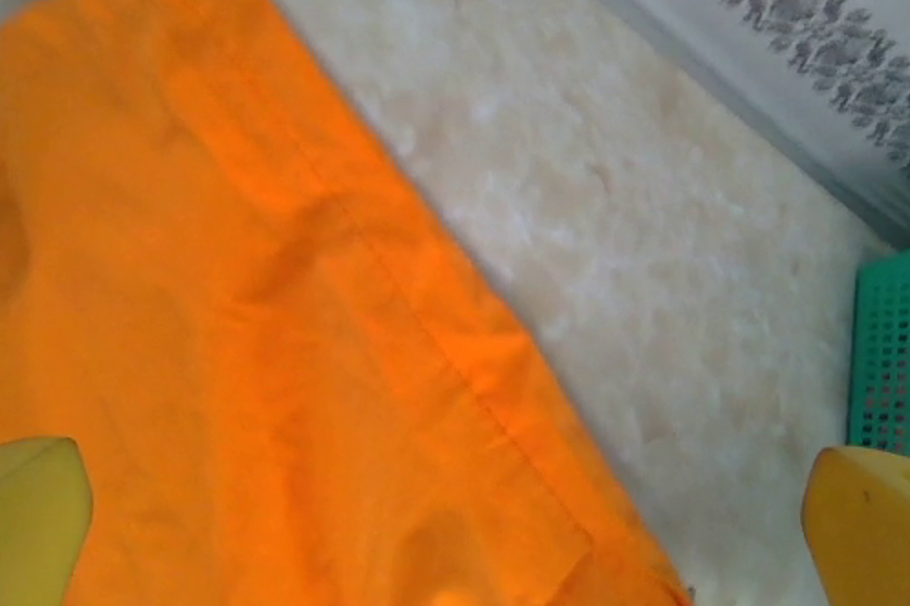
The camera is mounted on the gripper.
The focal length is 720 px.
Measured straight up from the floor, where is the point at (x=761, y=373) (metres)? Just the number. 0.000
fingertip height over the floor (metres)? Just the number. 0.247
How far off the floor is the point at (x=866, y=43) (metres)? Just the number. 0.090
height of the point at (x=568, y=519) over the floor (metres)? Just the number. 0.034
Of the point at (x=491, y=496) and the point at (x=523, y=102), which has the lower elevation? point at (x=523, y=102)
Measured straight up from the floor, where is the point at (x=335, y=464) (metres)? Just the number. 0.022
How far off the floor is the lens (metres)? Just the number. 0.328
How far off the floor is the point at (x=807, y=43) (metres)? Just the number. 0.057
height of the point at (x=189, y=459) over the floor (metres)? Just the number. 0.018
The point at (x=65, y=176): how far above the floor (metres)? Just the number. 0.030
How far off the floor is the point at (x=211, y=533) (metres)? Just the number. 0.021
